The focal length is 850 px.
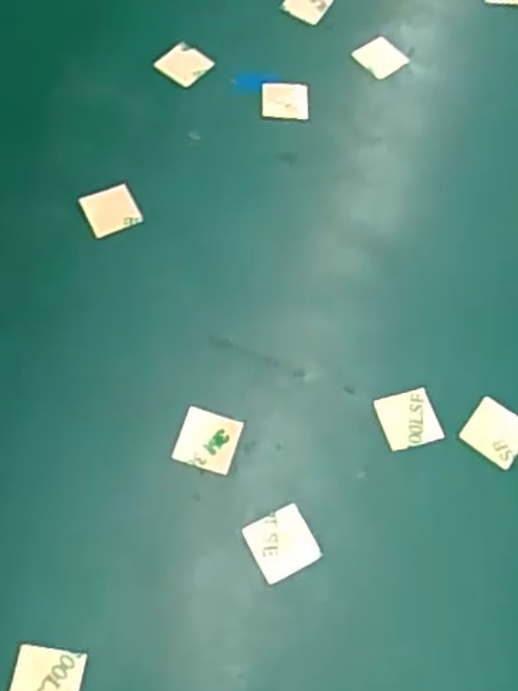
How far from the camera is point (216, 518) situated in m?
0.221

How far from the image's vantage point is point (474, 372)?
245 millimetres

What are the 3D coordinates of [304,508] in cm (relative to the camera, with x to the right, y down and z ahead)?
(1.2, 4.2, 22.4)

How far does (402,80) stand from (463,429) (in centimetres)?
13.1

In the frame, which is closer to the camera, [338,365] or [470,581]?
[470,581]

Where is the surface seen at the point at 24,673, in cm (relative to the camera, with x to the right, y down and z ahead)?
(-5.4, 7.5, 20.2)

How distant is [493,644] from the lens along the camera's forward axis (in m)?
0.213

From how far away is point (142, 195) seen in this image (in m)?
0.263

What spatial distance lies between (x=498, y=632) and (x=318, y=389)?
0.075 m

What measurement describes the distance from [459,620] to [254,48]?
0.648ft

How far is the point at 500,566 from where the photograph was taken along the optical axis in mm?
221

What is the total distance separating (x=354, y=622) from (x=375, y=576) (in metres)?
0.012

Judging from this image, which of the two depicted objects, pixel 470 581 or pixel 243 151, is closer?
pixel 470 581

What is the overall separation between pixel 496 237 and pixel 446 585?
4.37 inches

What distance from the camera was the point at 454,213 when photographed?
271 millimetres

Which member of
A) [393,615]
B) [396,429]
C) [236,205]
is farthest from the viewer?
[236,205]

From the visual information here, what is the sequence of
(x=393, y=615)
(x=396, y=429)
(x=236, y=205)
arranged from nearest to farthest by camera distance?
(x=393, y=615), (x=396, y=429), (x=236, y=205)

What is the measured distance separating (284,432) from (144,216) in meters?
0.081

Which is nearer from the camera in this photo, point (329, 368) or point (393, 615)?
point (393, 615)

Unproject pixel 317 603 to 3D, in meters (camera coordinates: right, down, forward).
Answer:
(0.014, 0.063, 0.215)

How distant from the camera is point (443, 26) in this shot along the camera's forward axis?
309 millimetres

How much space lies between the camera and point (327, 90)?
28.7 cm

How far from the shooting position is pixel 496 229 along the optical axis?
0.270 meters
